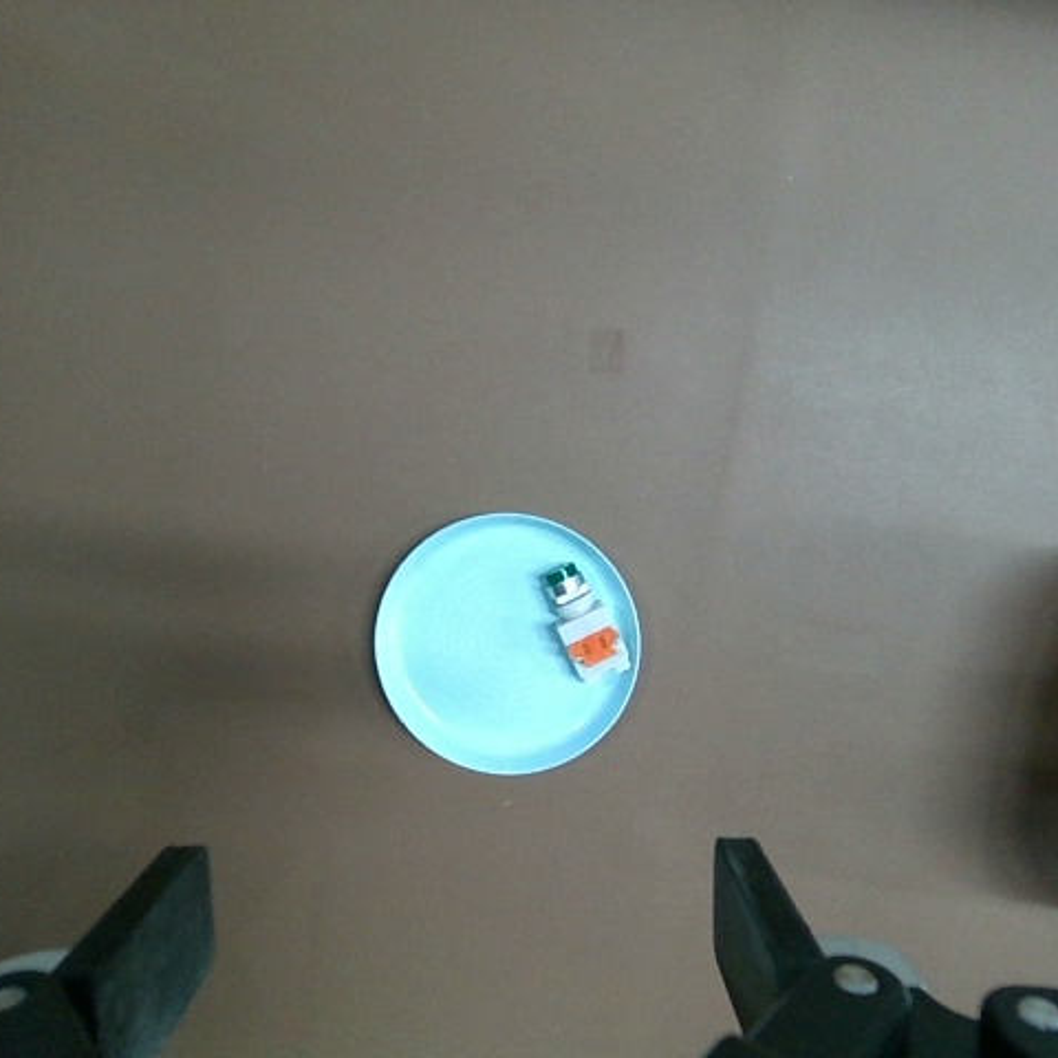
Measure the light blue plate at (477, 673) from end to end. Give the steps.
Actual size ≈ 18.5 cm
Edge pixels: (375, 644), (640, 644)
Apparent size = 640 - 375 = 265 px
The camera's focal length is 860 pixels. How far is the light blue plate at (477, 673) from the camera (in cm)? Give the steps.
Distance from the camera = focal length × actual size / apparent size = 860 × 18.5 / 265 = 60.0 cm
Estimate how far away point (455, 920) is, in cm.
62.9
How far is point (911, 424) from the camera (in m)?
0.580
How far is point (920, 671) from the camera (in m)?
0.595
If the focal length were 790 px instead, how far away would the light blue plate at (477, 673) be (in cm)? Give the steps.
Distance from the camera = focal length × actual size / apparent size = 790 × 18.5 / 265 = 55.2 cm
